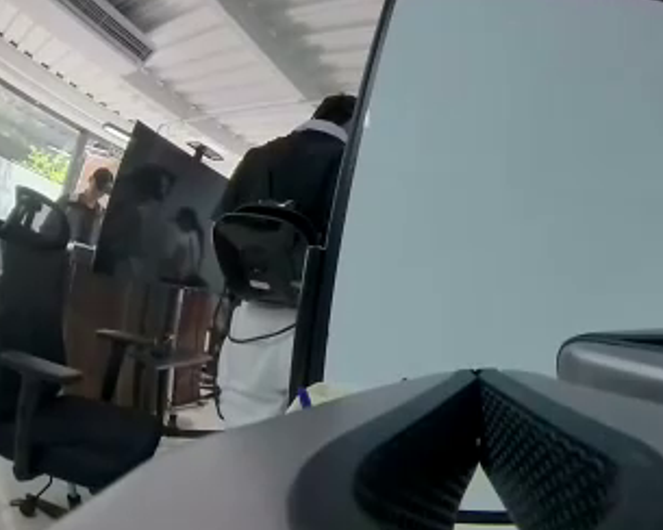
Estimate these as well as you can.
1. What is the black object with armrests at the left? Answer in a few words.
An office chair
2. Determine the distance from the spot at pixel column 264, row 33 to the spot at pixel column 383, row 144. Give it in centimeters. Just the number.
239.0
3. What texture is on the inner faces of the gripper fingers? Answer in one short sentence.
They have a bumpy, grid-like texture.
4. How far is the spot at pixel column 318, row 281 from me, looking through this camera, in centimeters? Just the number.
43.3
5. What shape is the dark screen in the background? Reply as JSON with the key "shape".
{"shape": "rectangular"}
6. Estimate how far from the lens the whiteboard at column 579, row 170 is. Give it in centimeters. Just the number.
32.3
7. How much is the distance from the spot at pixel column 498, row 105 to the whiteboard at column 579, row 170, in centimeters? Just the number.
14.8
